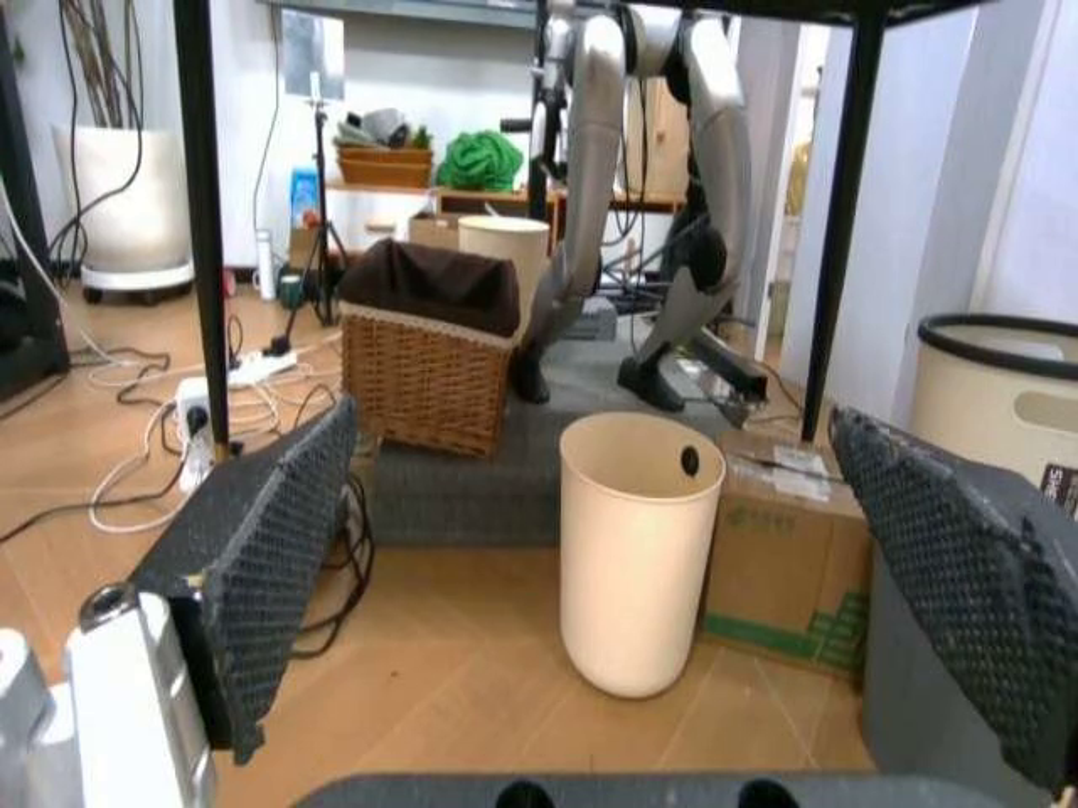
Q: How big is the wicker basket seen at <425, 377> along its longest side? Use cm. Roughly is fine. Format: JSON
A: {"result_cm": 29}
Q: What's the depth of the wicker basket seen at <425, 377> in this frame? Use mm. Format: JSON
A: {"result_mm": 984}
